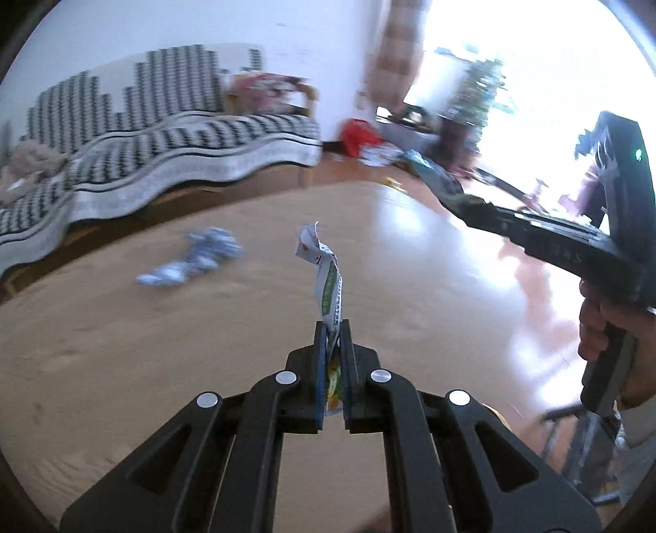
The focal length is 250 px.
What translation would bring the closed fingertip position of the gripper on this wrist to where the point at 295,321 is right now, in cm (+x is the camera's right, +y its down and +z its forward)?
(-4.2, 3.4, 17.8)

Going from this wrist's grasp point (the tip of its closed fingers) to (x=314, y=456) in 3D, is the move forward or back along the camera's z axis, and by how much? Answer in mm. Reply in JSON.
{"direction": "forward", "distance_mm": 61}

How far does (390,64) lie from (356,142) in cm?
86.7

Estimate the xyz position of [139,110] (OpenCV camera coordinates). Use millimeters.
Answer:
(-952, -780, 807)

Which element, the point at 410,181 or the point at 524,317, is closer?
the point at 524,317

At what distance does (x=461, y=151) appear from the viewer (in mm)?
2183

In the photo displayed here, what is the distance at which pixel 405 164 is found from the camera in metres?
2.213

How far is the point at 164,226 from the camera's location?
0.406 m

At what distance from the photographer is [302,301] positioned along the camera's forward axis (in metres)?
0.333

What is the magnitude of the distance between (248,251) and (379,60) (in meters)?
2.363

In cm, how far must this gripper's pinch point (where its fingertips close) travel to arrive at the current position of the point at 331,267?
3.7

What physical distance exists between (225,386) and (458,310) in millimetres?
346

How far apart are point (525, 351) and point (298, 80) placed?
1.375m

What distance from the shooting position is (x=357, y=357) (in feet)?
0.305

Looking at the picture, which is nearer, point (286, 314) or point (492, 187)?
point (286, 314)

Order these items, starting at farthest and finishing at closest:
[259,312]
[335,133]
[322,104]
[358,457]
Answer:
[335,133]
[322,104]
[259,312]
[358,457]

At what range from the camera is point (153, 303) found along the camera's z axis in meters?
0.284

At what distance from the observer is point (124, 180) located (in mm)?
603

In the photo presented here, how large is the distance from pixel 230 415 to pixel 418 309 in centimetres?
33.2

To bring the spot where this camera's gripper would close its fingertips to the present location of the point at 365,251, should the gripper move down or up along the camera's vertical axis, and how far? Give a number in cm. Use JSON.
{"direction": "up", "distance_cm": 6.0}

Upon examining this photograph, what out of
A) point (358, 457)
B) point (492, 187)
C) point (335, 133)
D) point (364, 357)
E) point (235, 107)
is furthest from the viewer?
point (492, 187)

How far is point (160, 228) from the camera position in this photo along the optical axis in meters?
0.400

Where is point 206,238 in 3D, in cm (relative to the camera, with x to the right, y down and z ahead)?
(-18.8, -4.2, 35.4)

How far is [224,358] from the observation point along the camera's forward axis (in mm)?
253

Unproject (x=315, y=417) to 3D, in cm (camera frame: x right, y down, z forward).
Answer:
(-0.4, 4.5, 6.5)

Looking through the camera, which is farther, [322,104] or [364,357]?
[322,104]

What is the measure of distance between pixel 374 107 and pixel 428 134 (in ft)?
2.047
